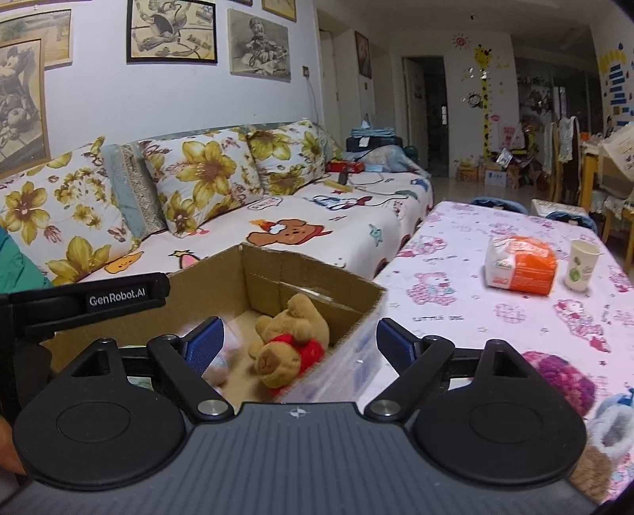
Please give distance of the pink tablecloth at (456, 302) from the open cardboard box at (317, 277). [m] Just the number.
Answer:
0.23
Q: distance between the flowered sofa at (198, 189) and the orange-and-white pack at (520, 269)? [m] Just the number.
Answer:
1.02
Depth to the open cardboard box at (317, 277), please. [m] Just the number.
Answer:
0.34
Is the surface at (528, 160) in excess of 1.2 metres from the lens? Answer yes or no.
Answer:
Yes.
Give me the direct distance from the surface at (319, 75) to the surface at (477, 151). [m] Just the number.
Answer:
2.63
